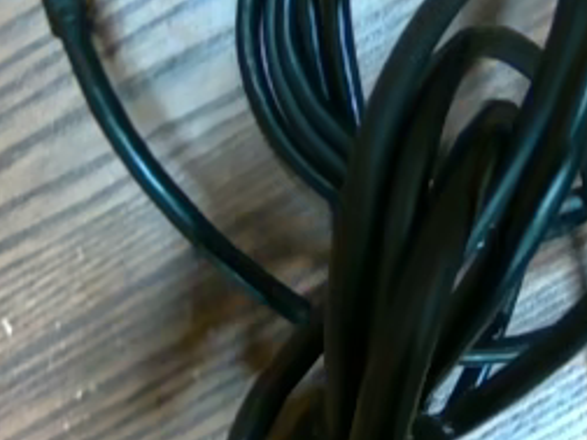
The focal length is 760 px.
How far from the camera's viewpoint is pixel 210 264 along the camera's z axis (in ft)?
0.51

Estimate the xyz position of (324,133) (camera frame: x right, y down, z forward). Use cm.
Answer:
(0.6, -1.6, 14.3)

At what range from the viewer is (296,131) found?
0.477ft

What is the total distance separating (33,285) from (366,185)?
0.288ft

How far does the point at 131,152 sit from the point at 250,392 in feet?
0.17

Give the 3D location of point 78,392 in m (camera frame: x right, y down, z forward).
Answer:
(-0.043, 0.035, 0.161)

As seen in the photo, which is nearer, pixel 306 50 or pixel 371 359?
pixel 371 359

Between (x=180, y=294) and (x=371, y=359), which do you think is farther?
(x=180, y=294)

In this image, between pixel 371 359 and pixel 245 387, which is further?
pixel 245 387

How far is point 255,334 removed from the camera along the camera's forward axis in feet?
0.52

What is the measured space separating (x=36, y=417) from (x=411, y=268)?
10.3 centimetres

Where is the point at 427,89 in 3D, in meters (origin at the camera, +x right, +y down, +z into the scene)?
(0.018, -0.018, 0.102)

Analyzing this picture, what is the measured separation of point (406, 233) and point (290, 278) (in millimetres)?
66

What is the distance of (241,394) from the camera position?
0.527ft

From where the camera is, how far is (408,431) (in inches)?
3.29

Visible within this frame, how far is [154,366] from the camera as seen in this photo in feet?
0.53

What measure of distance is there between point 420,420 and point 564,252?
0.261ft

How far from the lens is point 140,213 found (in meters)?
0.16

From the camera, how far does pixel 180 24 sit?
150mm

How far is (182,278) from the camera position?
0.16 metres

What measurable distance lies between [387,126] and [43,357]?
0.10 meters
